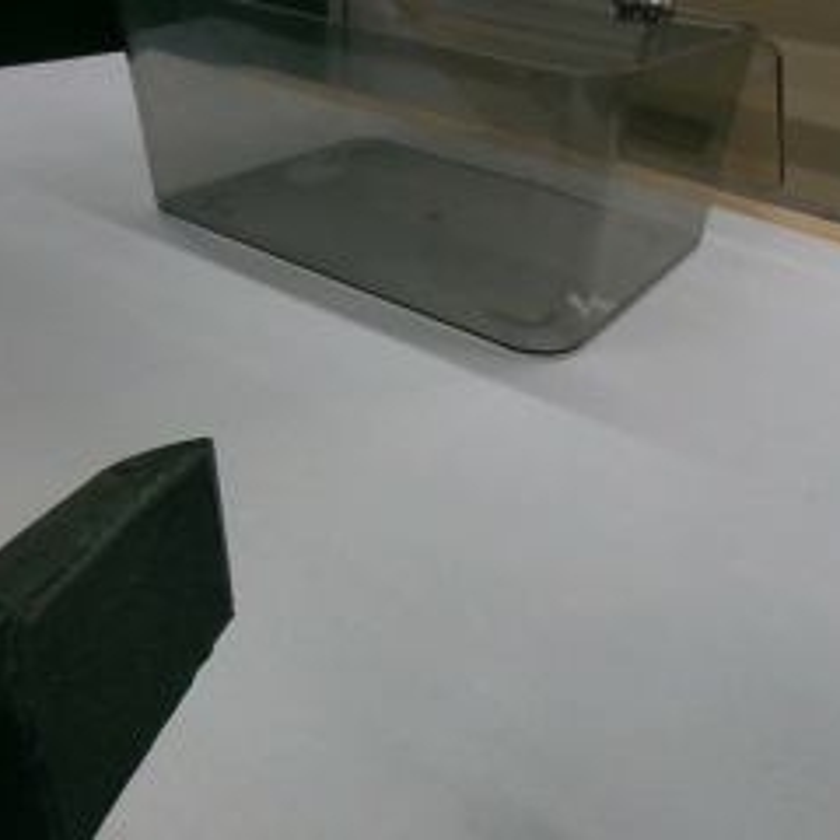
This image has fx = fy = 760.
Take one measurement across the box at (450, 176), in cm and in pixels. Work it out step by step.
Physical span ≈ 25.2 cm
Edge pixels: (152, 176), (719, 176)
Apparent span = 719 − 152 = 567 px
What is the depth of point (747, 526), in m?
0.212
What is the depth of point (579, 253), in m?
0.254
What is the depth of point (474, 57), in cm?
22.7
